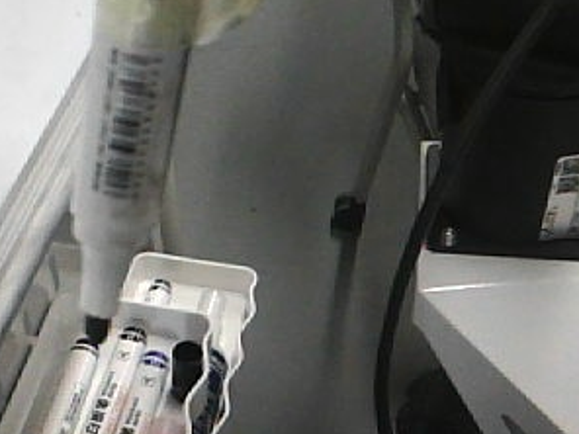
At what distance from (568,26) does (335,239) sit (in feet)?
3.888

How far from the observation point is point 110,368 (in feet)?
1.545

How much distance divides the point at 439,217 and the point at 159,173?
301 millimetres

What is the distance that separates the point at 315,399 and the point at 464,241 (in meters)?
0.894

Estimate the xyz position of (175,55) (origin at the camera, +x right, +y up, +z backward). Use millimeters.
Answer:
(-17, 24, -142)

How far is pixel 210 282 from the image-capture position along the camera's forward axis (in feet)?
2.029

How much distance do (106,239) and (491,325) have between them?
0.306 metres

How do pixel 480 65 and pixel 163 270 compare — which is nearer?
pixel 480 65

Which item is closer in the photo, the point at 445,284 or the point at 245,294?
the point at 445,284

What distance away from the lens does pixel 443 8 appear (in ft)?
1.196

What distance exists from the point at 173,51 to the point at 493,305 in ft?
1.050

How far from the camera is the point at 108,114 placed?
0.144 meters

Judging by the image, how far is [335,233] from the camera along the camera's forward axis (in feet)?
5.076

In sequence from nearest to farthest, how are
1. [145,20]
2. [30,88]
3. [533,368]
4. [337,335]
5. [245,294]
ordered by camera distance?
[145,20], [30,88], [533,368], [245,294], [337,335]

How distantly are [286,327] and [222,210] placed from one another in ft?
0.890

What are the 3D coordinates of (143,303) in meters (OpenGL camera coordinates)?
(-0.076, -0.045, -0.496)

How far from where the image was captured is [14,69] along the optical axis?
35.2 centimetres

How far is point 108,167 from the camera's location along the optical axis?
0.148 m

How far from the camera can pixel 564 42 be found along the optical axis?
360 mm

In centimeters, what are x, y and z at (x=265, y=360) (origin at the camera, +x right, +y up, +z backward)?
(-3.4, -20.3, -135.0)

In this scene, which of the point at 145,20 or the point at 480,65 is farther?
the point at 480,65

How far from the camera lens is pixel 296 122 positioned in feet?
5.736

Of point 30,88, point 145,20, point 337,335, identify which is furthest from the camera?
point 337,335
